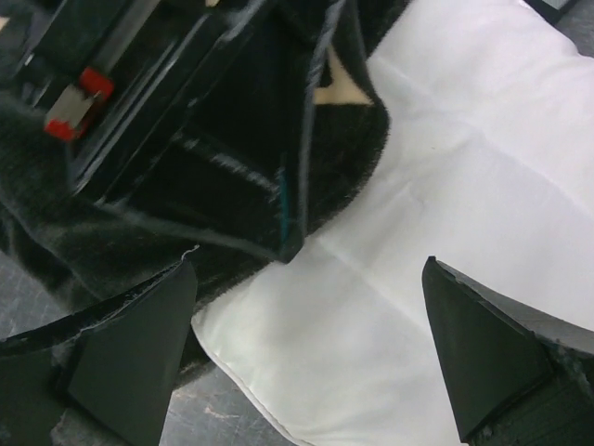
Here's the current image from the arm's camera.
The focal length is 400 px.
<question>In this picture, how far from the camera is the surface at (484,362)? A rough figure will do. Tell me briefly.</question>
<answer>Maybe 9 centimeters.</answer>
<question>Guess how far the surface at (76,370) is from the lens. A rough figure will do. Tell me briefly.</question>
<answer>About 8 centimeters from the camera.</answer>
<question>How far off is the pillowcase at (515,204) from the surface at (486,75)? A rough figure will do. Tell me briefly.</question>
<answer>roughly 9 centimeters</answer>
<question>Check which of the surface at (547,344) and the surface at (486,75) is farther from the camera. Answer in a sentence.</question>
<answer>The surface at (486,75) lies farther out.</answer>
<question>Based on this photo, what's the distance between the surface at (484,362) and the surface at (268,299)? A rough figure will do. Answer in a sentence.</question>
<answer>I get 14 centimeters.</answer>
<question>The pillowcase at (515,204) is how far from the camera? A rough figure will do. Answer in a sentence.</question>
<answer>It's about 24 centimeters away.</answer>
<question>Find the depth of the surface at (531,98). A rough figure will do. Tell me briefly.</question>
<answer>About 25 centimeters.</answer>
